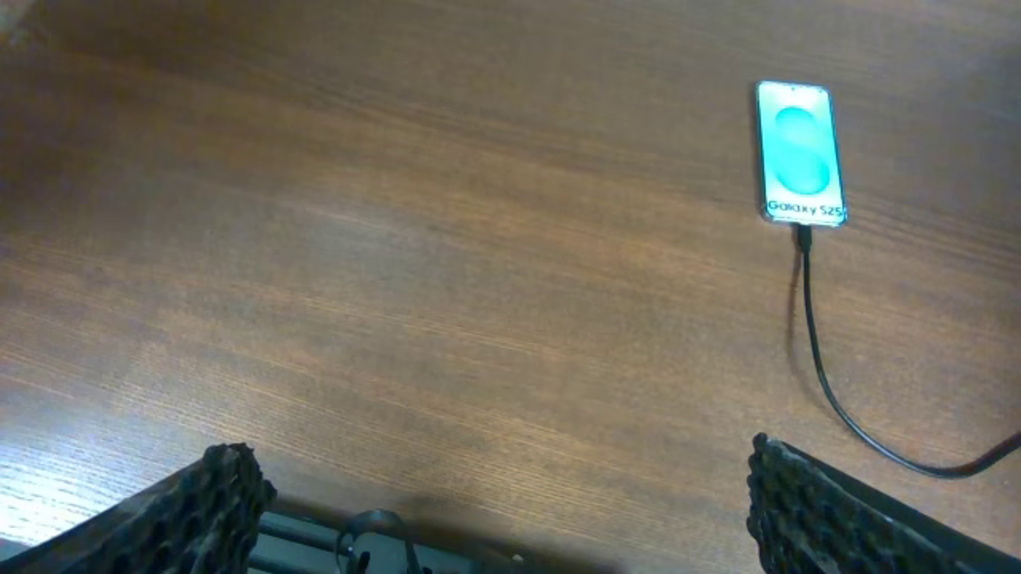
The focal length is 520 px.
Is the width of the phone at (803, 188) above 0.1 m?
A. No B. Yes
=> A
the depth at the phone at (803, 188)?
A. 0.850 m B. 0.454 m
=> B
